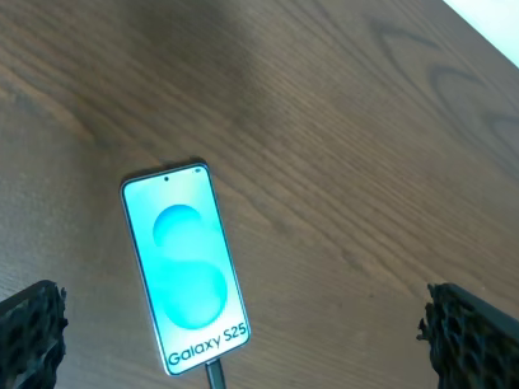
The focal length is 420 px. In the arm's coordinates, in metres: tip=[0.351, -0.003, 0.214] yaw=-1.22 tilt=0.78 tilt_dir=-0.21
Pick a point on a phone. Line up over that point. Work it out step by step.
Phone: at (168, 197)
Spot straight below the gripper: (93, 258)
Gap right in the image ≈ 0.049 m
Gap up in the image ≈ 0.044 m
Image right, in the arm's axes = (cos(yaw), sin(yaw)) = (cos(-1.22), sin(-1.22)) = (0.344, -0.939)
Image up, in the arm's axes = (-sin(yaw), cos(yaw)) = (0.939, 0.344)
Move = gap right × image right + gap up × image up = 0.049 × (0.344, -0.939) + 0.044 × (0.939, 0.344) = (0.058, -0.031) m
Target = tip + move = (0.351, -0.003) + (0.058, -0.031) = (0.409, -0.034) m
Distance to move = √(0.058² + (-0.031)²) = 0.066 m
Already lined up (within 0.02 m)? 0.066 ≥ 0.02, so no
